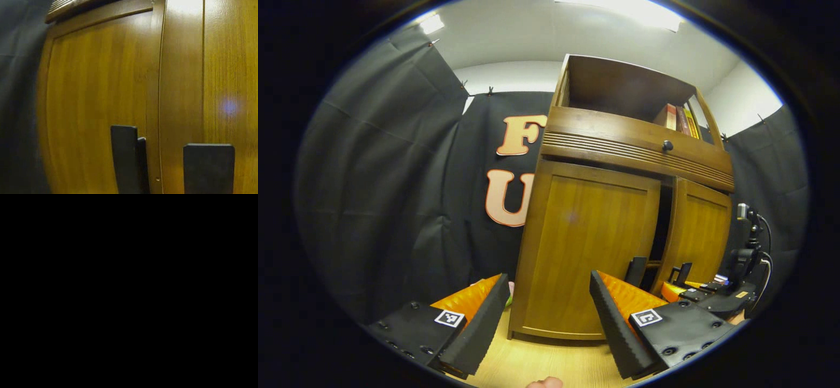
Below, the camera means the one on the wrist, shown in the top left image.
Estimate depth: the point at [110, 119]. Tell me briefly. The point at [110, 119] is at a depth of 0.25 metres.
Let me know the depth of the point at [77, 189]. Tell me briefly. The camera is separated from the point at [77, 189] by 0.30 metres.
I want the depth gap: how far behind the point at [192, 101] is the point at [62, 23]? Tell me briefly. The extra depth of the point at [62, 23] over the point at [192, 101] is 0.18 metres.
